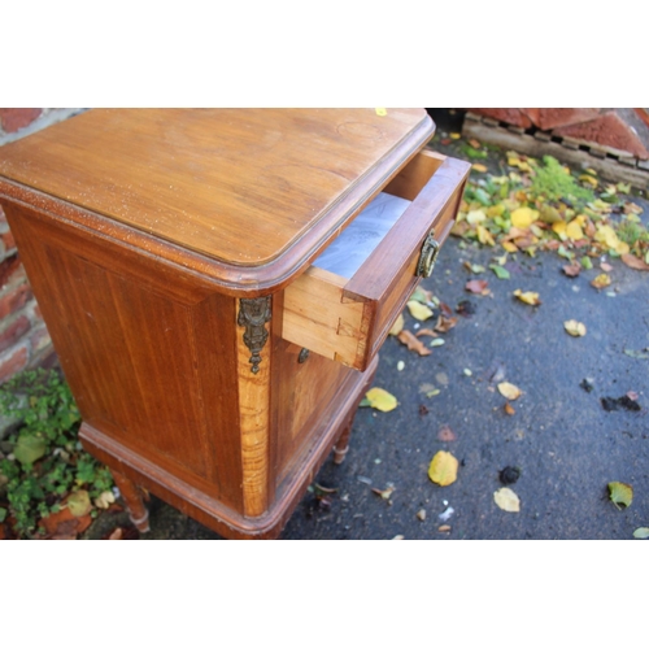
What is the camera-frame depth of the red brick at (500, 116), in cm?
301.4
